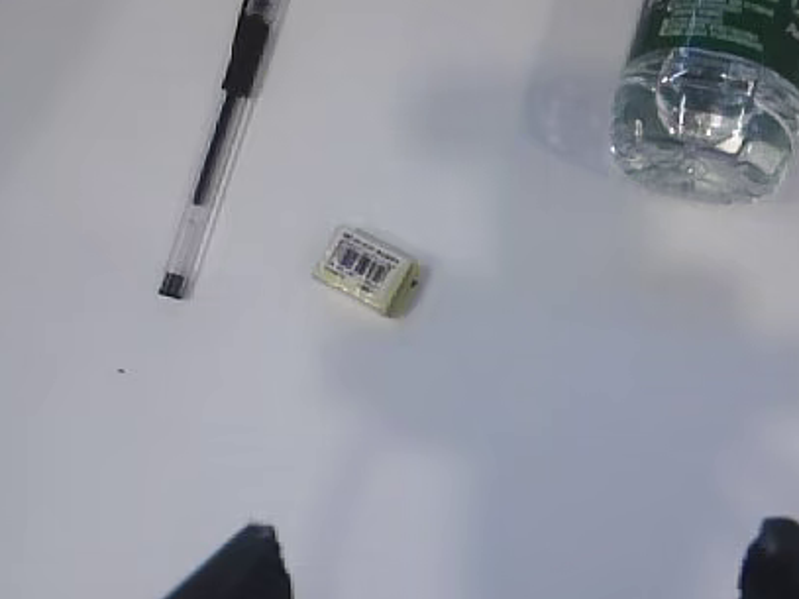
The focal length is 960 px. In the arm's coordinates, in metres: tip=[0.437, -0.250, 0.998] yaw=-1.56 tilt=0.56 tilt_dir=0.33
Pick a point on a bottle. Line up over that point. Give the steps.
Bottle: pixel (739, 10)
Spot straight below the gripper: (616, 483)
Error right in the picture: about 0.042 m
Error up in the picture: about 0.142 m
Picture right, in the arm's axes = (cos(yaw), sin(yaw)) = (cos(-1.56), sin(-1.56)) = (0.011, -1.000)
Picture up, in the arm's axes = (-sin(yaw), cos(yaw)) = (1.000, 0.011)
Move = error right * picture right + error up * picture up = 0.042 * (0.011, -1.000) + 0.142 * (1.000, 0.011) = (0.142, -0.040) m
New position = tip + move = (0.437, -0.250) + (0.142, -0.040) = (0.579, -0.290) m
Distance to move = sqrt(0.142^2 + (-0.040)^2) = 0.148 m
Already lined up (within 0.02 m)? 0.148 >= 0.02, so no
